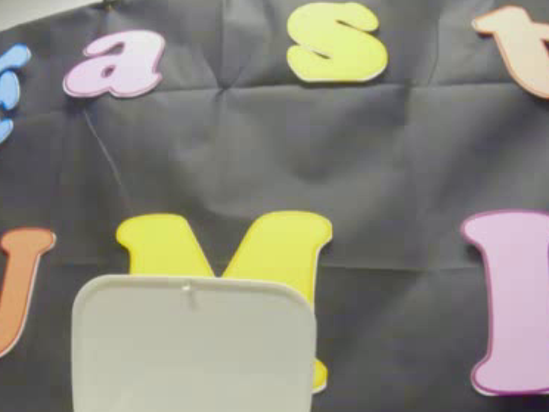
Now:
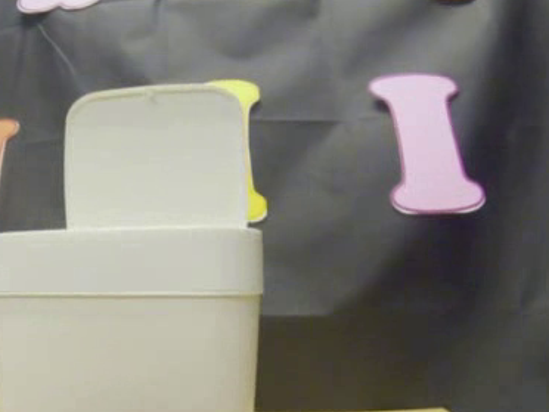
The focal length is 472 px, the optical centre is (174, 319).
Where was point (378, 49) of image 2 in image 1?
[473, 171]
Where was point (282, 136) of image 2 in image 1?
[354, 290]
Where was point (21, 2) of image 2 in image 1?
[67, 81]
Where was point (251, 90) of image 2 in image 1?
[322, 227]
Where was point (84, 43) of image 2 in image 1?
[134, 143]
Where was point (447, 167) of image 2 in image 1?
[542, 337]
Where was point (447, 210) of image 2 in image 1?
[534, 390]
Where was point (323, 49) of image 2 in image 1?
[410, 170]
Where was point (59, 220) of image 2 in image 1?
hidden
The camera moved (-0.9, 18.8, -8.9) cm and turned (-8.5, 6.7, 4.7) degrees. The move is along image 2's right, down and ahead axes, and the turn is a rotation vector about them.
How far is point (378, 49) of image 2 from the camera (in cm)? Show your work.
Same point in image 1: (473, 171)
Lens distortion: too large to triangulate
Depth by eye ≈ 67.7 cm
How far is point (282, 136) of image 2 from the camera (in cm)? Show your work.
Same point in image 1: (354, 290)
Lens distortion: too large to triangulate
Depth by eye ≈ 73.8 cm
